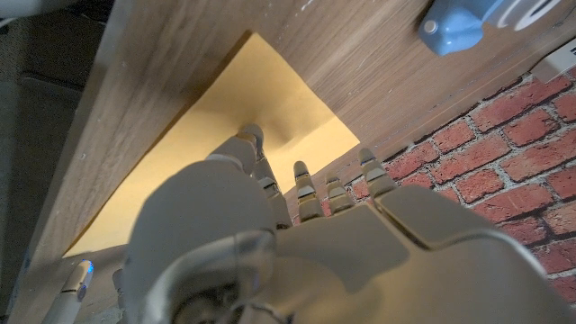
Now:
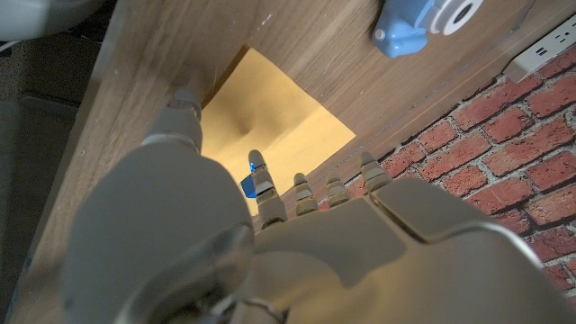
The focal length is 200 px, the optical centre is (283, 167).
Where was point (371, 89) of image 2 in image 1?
[400, 87]
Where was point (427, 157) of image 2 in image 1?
[441, 157]
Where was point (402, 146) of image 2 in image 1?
[415, 145]
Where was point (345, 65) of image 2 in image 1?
[381, 60]
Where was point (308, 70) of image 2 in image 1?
[341, 66]
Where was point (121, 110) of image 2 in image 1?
[128, 109]
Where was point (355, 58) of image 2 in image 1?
[394, 52]
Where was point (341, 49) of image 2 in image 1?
[381, 42]
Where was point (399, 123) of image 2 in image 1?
[417, 122]
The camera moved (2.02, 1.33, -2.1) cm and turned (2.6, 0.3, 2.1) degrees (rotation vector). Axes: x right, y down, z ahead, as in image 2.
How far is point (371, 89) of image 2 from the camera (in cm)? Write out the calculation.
Match in image 1: (400, 87)
Lens distortion: small, but non-square pixels can throw off triangulation
Estimated depth: about 27.2 cm
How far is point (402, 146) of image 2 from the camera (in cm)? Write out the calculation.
Match in image 1: (415, 145)
Lens distortion: small
Corrected for the turn = (415, 145) rotated by (-2.6, -0.3, -2.1) degrees = (412, 149)
Disparity in x = 412 - 402 = 10 px
Pixels from centre = 412 - 283 = 129 px
Depth = (focal length * move right - pixels from centre * move ahead) / disparity = (200 * 2.02 - 129 * (-2.1)) / 10 = (404 - (-270.9)) / 10 = 674.9 / 10 = 67.5 cm
